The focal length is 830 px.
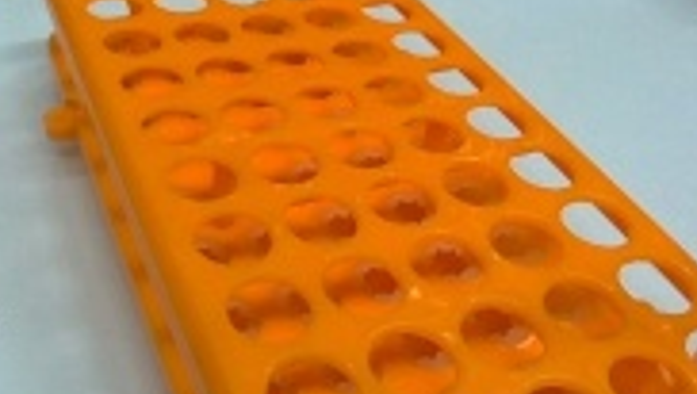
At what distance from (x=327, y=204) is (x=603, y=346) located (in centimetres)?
7.1

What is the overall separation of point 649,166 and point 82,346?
215mm

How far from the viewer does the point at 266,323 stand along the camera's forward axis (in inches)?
7.16

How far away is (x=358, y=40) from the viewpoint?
0.886 ft

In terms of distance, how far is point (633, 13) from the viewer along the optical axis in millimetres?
418

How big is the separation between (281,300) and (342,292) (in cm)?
1.4

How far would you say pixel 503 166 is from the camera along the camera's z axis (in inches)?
8.97

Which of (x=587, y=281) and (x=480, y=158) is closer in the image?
(x=587, y=281)

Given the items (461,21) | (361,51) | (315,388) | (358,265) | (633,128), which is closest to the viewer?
(315,388)

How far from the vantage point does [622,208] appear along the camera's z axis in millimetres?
222

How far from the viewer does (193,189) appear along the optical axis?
8.42 inches

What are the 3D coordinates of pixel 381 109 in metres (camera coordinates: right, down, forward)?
(0.009, -0.026, 0.241)

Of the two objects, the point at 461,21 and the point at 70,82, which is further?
the point at 461,21

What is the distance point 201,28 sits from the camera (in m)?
0.265

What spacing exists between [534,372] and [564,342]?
0.012 metres

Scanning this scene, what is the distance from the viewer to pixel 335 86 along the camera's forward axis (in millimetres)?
248

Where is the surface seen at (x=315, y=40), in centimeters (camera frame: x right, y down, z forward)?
(-1.1, -5.1, 26.7)

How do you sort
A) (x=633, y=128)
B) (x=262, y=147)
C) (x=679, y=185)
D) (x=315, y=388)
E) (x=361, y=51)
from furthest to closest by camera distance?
(x=633, y=128) > (x=679, y=185) > (x=361, y=51) > (x=262, y=147) > (x=315, y=388)

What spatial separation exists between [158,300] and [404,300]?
0.064 m

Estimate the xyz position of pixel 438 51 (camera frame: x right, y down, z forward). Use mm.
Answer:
(30, -49, 279)

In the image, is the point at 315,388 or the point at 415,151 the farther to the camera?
the point at 415,151

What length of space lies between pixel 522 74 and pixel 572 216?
0.136 m

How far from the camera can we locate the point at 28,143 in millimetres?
282
